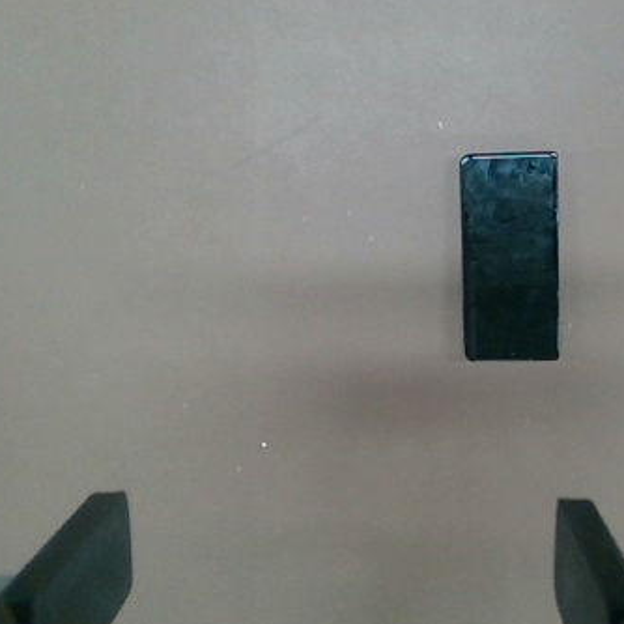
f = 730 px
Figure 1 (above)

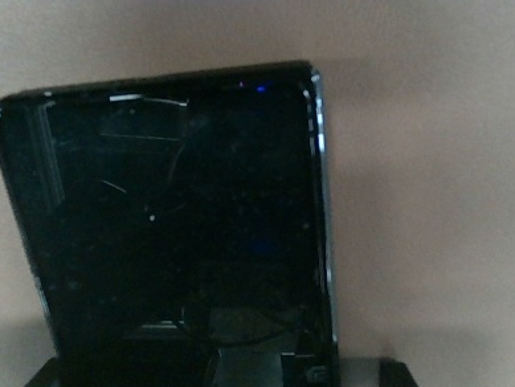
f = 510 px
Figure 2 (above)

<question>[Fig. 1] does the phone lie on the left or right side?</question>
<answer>right</answer>
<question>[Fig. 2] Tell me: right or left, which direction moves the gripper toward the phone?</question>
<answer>left</answer>
